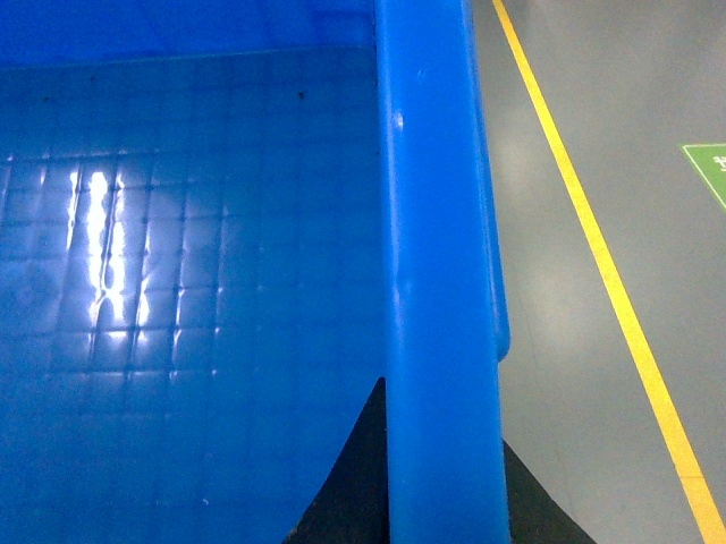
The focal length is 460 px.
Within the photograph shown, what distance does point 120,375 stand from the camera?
23.3 centimetres

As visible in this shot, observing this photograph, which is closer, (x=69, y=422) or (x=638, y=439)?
(x=69, y=422)

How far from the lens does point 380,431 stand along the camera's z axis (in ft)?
0.238

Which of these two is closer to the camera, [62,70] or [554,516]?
[554,516]

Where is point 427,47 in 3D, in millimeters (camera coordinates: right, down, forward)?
(10, -42, 81)

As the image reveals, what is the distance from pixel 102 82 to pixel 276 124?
0.118 metres

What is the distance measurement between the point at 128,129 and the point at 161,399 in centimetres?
16.4

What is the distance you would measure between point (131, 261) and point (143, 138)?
0.253ft

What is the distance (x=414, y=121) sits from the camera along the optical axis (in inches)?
2.95

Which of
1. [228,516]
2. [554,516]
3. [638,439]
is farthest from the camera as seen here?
[638,439]

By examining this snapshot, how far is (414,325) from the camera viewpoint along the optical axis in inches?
2.64

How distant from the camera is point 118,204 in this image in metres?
0.262

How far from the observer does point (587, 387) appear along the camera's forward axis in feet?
3.394

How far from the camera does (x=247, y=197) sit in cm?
25.6

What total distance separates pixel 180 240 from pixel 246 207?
4.1 cm

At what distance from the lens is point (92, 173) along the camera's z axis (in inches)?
10.55

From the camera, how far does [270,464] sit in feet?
0.709

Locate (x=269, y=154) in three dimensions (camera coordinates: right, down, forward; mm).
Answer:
(-58, -73, 262)

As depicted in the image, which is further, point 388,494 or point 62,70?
point 62,70

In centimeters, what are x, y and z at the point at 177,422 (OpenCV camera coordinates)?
(-9.6, 7.0, 22.4)

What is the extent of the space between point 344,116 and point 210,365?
0.158 meters

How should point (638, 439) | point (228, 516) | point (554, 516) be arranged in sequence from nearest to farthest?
1. point (554, 516)
2. point (228, 516)
3. point (638, 439)

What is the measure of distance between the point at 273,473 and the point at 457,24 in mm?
202
